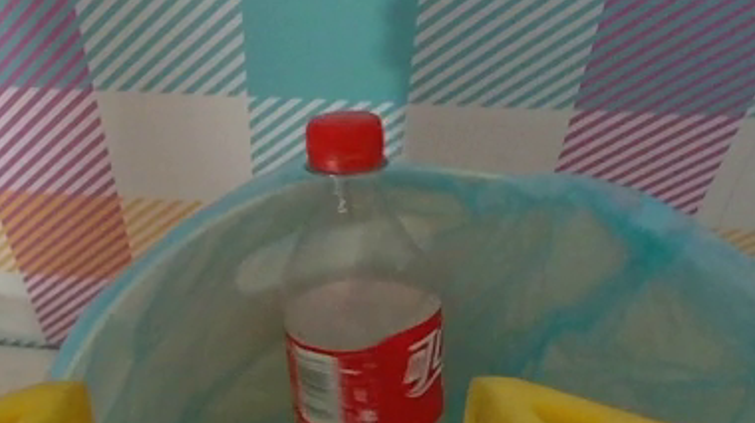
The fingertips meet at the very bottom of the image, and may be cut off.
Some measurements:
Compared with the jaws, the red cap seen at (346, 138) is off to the right.
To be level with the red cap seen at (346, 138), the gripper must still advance 183 mm.
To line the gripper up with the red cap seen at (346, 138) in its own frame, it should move 27 mm to the right and 56 mm down.
